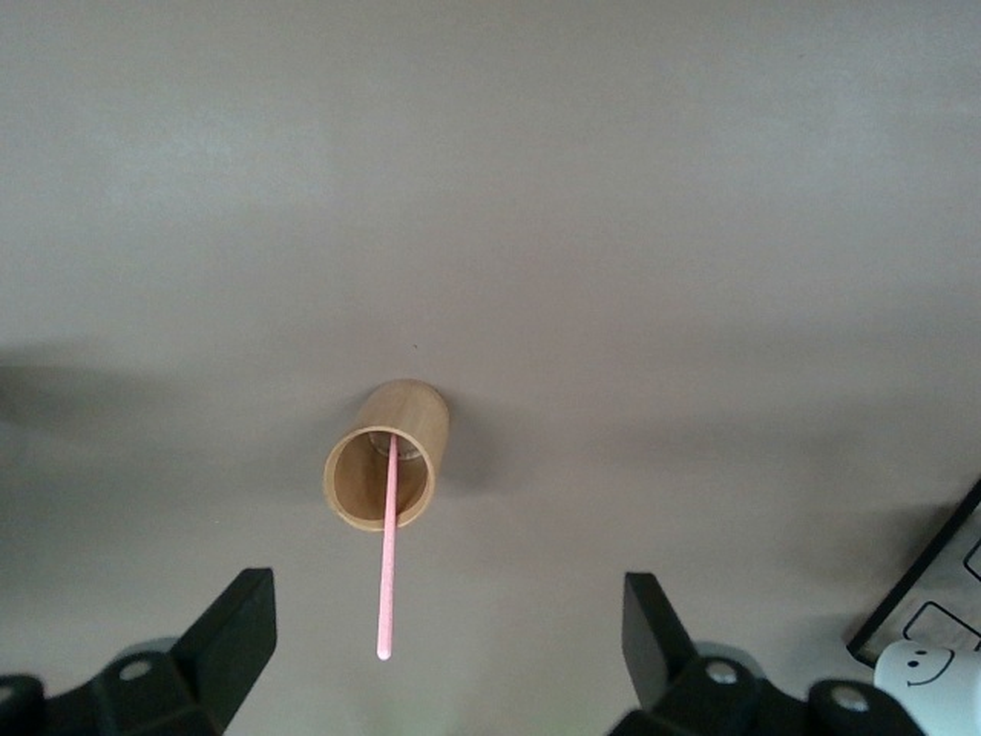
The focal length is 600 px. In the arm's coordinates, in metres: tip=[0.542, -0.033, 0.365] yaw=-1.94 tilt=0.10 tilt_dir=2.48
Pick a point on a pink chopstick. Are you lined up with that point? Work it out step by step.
Pink chopstick: at (387, 601)
Spot straight below the gripper: (490, 349)
Offset right in the picture ≈ -0.064 m
Offset up in the picture ≈ -0.136 m
Picture right, in the arm's axes = (cos(yaw), sin(yaw)) = (cos(-1.94), sin(-1.94)) = (-0.361, -0.933)
Picture up, in the arm's axes = (-sin(yaw), cos(yaw)) = (0.933, -0.361)
Move = offset right × picture right + offset up × picture up = -0.064 × (-0.361, -0.933) + (-0.136) × (0.933, -0.361) = (-0.104, 0.109) m
New position = tip + move = (0.542, -0.033) + (-0.104, 0.109) = (0.438, 0.076) m
Length of the move = √((-0.104)² + 0.109²) = 0.151 m
Lined up (within 0.02 m)? 0.151 ≥ 0.02, so no
